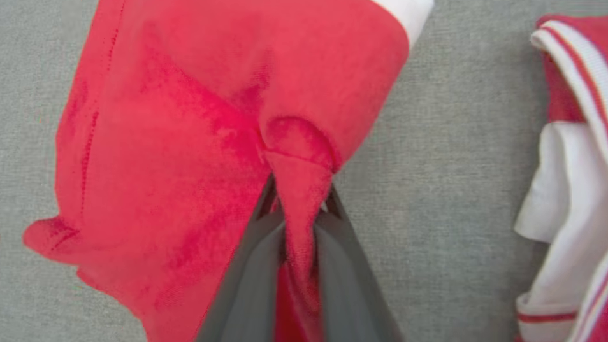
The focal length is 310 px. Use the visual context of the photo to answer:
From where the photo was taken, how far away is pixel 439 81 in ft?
0.515

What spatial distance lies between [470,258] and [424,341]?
0.042 m

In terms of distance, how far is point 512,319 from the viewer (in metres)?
0.139

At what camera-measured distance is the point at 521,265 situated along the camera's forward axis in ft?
0.461

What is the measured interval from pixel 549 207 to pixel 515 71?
69mm

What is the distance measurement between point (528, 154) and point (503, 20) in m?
0.069

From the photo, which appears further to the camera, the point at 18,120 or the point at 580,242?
the point at 18,120

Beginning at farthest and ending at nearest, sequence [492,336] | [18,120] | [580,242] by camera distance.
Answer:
1. [18,120]
2. [492,336]
3. [580,242]

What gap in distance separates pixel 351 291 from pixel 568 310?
10.3cm

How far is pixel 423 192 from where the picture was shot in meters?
0.151

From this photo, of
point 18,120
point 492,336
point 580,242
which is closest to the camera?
point 580,242

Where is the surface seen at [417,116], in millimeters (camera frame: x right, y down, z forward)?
(56, -27, 156)

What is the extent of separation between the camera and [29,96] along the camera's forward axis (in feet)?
0.631

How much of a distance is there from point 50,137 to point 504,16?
0.267 metres

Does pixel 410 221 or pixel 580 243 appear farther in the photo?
pixel 410 221

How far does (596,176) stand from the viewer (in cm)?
11.1

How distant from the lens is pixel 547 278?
0.392 ft

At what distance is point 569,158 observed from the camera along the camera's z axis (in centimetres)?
11.3

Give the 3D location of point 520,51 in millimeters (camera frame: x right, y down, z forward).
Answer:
(105, -58, 153)

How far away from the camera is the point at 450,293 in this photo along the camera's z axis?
0.145 meters

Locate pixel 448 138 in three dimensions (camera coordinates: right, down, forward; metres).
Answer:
(0.069, -0.015, 0.152)

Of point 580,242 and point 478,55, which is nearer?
point 580,242

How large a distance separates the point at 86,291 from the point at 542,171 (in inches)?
8.78
